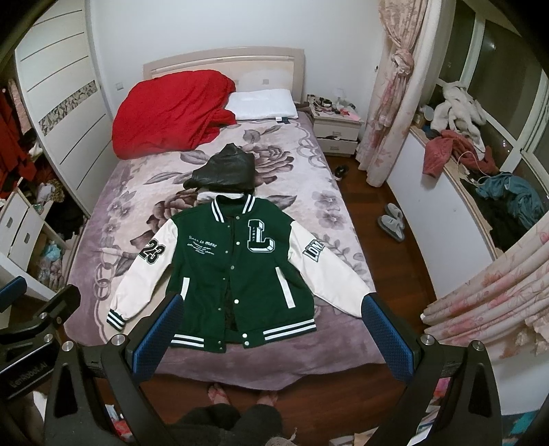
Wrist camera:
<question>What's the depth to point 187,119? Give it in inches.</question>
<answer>44.0 inches</answer>
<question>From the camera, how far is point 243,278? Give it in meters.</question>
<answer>0.686 meters</answer>
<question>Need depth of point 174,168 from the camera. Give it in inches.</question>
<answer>41.5 inches</answer>
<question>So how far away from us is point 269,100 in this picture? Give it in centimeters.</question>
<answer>139.8 centimeters</answer>
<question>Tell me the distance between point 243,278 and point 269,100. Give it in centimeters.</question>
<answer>135.1 centimeters</answer>
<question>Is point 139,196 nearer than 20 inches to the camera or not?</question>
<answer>no</answer>
